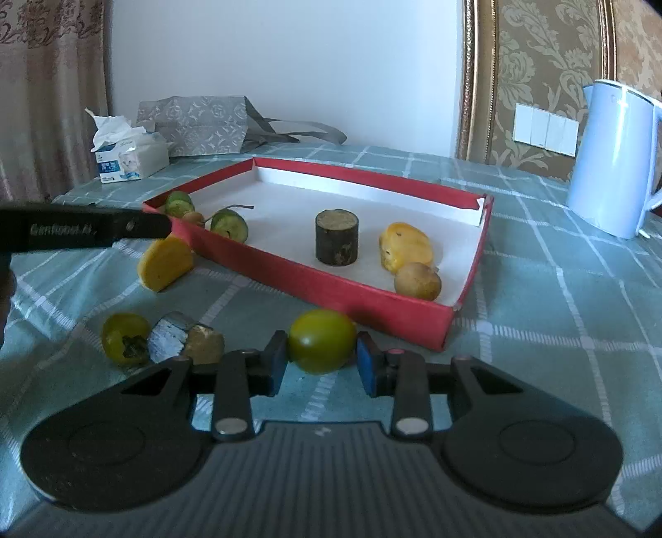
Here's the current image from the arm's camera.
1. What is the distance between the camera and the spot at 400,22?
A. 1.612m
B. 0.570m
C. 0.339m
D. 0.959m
B.
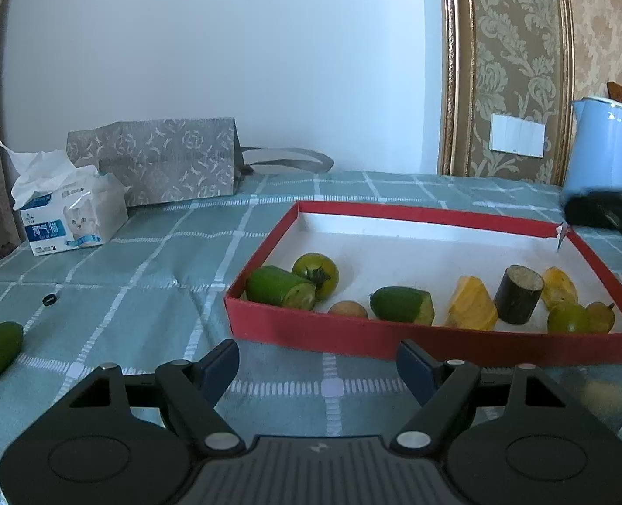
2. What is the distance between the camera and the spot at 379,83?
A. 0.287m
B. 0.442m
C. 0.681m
C.
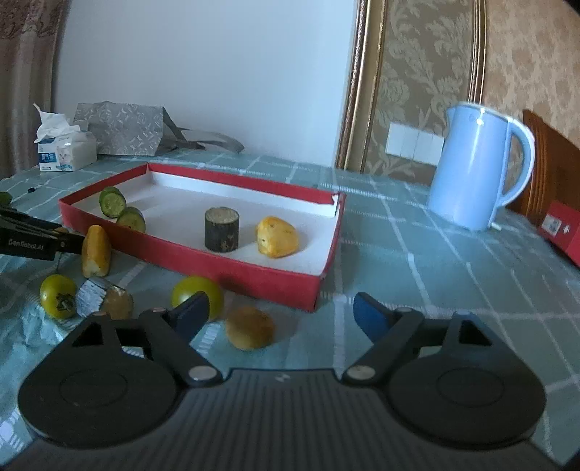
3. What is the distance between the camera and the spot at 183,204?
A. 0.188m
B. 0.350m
B.
